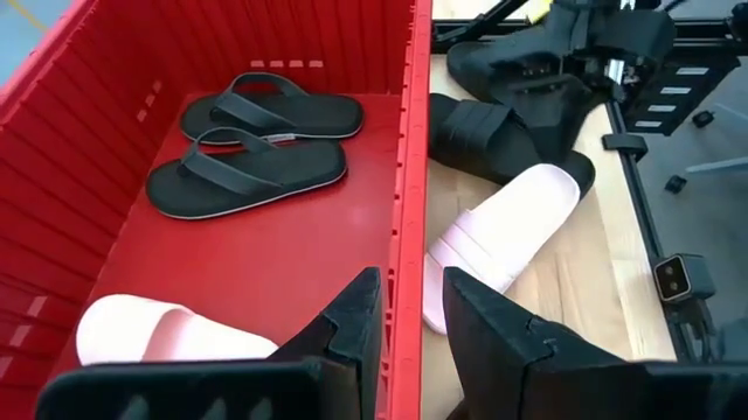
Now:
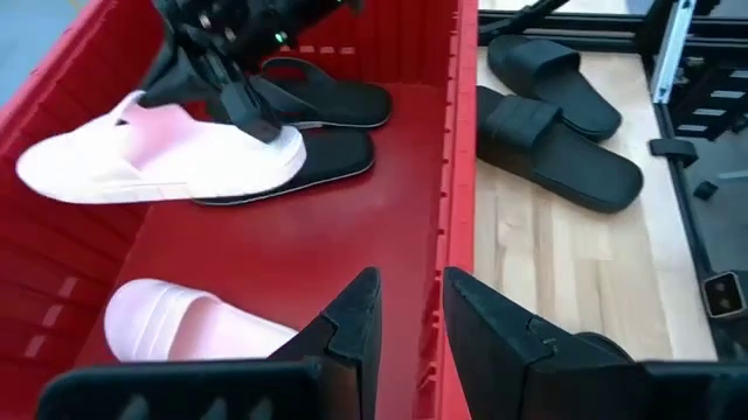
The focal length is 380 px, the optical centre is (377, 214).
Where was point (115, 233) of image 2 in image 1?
[86, 252]
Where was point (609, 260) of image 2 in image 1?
[568, 252]
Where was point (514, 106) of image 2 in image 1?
[469, 110]
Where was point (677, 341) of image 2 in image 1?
[633, 325]
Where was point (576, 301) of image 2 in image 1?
[537, 292]
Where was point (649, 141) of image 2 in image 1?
[601, 137]
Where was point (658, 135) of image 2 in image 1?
[610, 131]
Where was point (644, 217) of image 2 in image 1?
[599, 209]
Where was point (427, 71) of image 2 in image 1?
[389, 81]
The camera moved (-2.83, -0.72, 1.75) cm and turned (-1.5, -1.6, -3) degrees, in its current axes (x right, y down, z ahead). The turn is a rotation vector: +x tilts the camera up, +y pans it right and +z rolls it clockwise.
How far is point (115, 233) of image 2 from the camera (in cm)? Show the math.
Match in image 1: (86, 252)
Lens distortion: small
Corrected for the turn = (86, 252) rotated by (1.5, 1.6, 3) degrees = (102, 227)
Parallax in x = 102 - 115 = -13 px
Pixels from centre = 102 - 377 = -275 px
Depth = (focal length · move right - pixels from centre · move ahead) / parallax = (380 · (-2.83) - (-275) · 1.75) / (-13) = (-1075.4 - (-481.25)) / (-13) = -594.15 / (-13) = 45.7 cm
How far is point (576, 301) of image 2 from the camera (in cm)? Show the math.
Match in image 1: (537, 292)
Lens distortion: small
Corrected for the turn = (537, 292) rotated by (1.5, 1.6, 3) degrees = (545, 291)
Parallax in x = 545 - 576 = -31 px
Pixels from centre = 545 - 377 = 168 px
Depth = (focal length · move right - pixels from centre · move ahead) / parallax = (380 · (-2.83) - 168 · 1.75) / (-31) = (-1075.4 - 294) / (-31) = -1369.4 / (-31) = 44.2 cm
